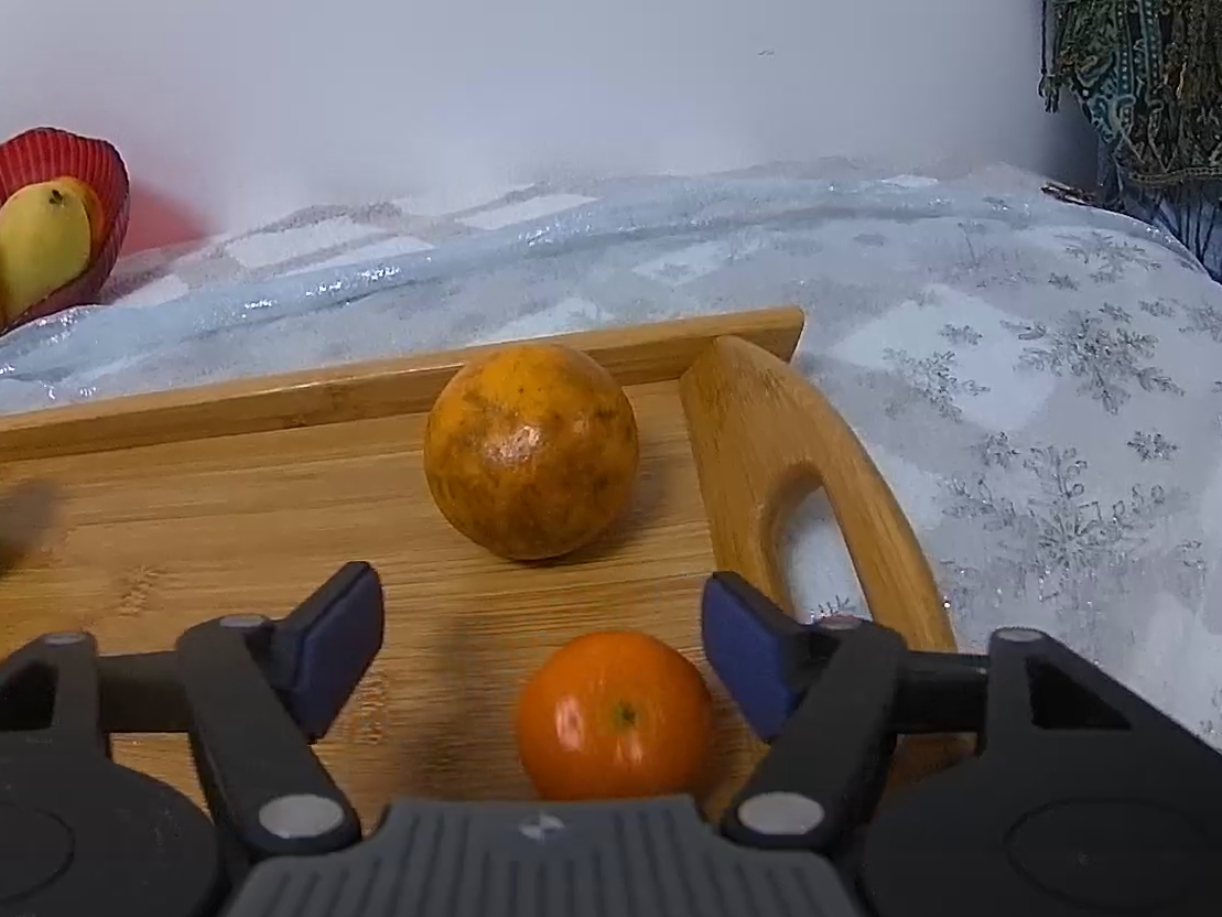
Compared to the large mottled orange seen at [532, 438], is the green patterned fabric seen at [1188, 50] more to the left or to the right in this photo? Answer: right
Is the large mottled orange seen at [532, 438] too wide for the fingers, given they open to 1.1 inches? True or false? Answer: true
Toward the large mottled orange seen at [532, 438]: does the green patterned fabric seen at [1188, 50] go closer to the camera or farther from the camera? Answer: closer
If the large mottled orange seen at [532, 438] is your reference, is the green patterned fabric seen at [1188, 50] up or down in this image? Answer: up
